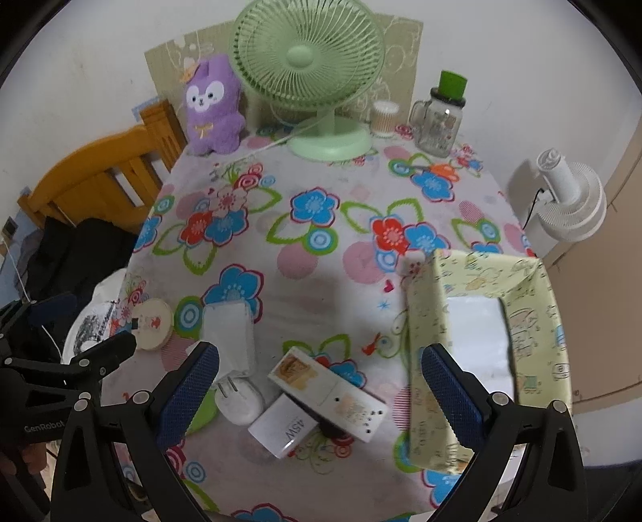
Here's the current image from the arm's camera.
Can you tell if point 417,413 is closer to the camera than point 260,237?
Yes

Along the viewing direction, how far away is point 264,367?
10.2 inches

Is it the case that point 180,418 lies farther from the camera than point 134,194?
No

